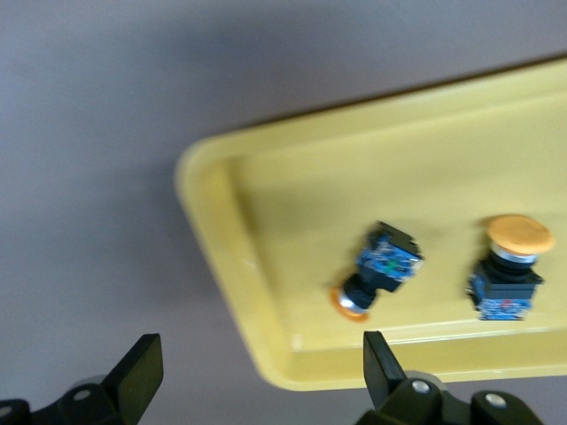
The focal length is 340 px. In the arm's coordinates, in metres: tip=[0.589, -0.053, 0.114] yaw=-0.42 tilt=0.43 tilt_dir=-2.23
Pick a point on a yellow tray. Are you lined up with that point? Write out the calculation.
Yellow tray: pixel (282, 198)
Where the gripper would land: (286, 211)
Gap right in the picture: about -0.004 m
Gap up in the picture: about 0.010 m
Picture right, in the arm's axes = (cos(yaw), sin(yaw)) = (cos(-0.42), sin(-0.42)) = (0.913, -0.408)
Picture up, in the arm's axes = (-sin(yaw), cos(yaw)) = (0.408, 0.913)
Move = gap right * picture right + gap up * picture up = -0.004 * (0.913, -0.408) + 0.010 * (0.408, 0.913) = (0.000, 0.011) m
Goal = tip + move = (0.589, -0.053) + (0.000, 0.011) = (0.589, -0.042) m
Distance to move = sqrt(0.000^2 + 0.011^2) = 0.011 m
Lined up (within 0.02 m)? 0.011 < 0.02, so yes
